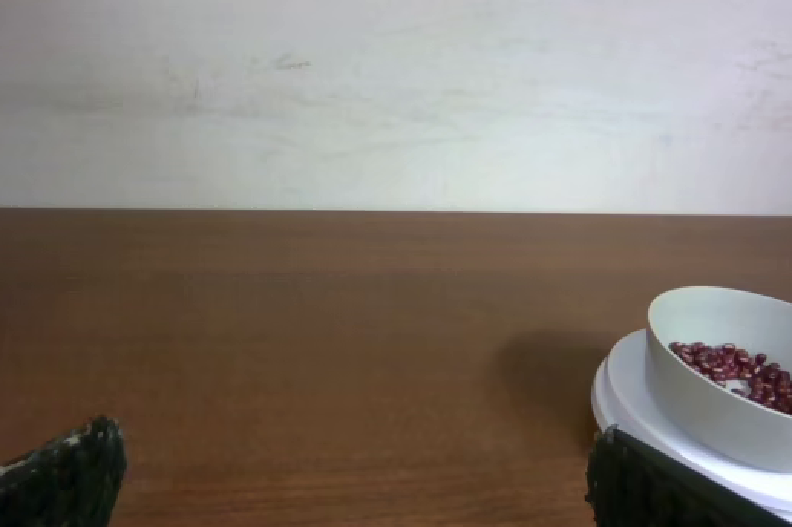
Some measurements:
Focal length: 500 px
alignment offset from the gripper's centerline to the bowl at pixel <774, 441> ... 200 millimetres to the right and 105 millimetres down
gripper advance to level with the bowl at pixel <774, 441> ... 110 millimetres
